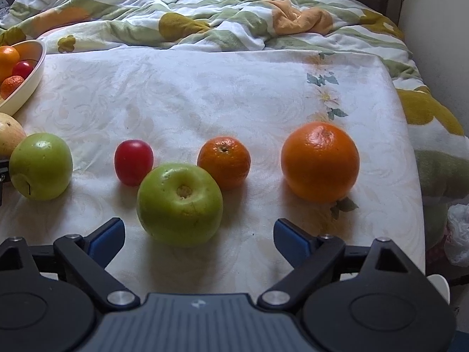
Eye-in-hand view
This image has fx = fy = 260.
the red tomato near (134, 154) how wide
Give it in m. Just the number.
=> 0.03
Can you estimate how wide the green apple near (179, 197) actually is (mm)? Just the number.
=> 48
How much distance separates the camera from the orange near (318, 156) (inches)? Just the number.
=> 6
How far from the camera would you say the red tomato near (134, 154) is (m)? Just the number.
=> 0.18
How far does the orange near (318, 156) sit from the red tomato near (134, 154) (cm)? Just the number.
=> 12
